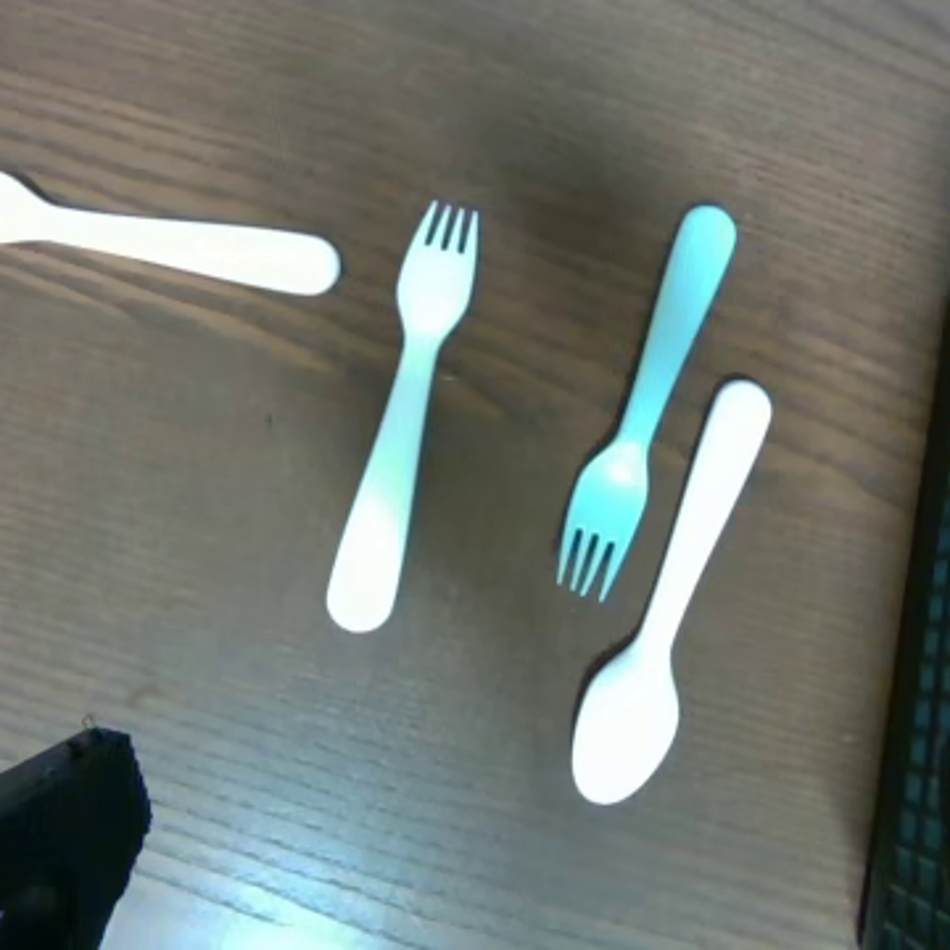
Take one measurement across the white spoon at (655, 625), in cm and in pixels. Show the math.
Real span: about 15.7 cm
Endpoints: (603, 802), (728, 382)
Apparent span = sqrt((728 - 603)^2 + (802 - 382)^2) = 438 px
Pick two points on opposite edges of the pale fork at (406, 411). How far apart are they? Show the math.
Real span: about 16.1 cm
Endpoints: (356, 632), (453, 205)
Apparent span = sqrt((453 - 356)^2 + (632 - 205)^2) = 438 px
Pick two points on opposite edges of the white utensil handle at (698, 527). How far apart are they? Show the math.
Real span: about 10.6 cm
Endpoints: (652, 651), (752, 384)
Apparent span = sqrt((752 - 652)^2 + (651 - 384)^2) = 285 px
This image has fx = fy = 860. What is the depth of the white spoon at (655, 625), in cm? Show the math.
Depth = focal length * real span / apparent span = 860 * 15.7 / 438 = 30.8 cm
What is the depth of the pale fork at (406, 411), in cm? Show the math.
Depth = focal length * real span / apparent span = 860 * 16.1 / 438 = 31.6 cm
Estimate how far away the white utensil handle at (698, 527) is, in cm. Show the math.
Depth = focal length * real span / apparent span = 860 * 10.6 / 285 = 32.0 cm
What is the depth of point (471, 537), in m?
0.303
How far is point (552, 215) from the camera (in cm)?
33.0
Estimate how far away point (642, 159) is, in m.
0.340
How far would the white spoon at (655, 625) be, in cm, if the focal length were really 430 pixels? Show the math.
Depth = focal length * real span / apparent span = 430 * 15.7 / 438 = 15.4 cm
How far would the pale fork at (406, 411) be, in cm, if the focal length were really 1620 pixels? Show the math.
Depth = focal length * real span / apparent span = 1620 * 16.1 / 438 = 59.5 cm
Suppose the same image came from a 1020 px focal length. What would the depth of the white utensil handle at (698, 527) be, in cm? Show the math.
Depth = focal length * real span / apparent span = 1020 * 10.6 / 285 = 37.9 cm
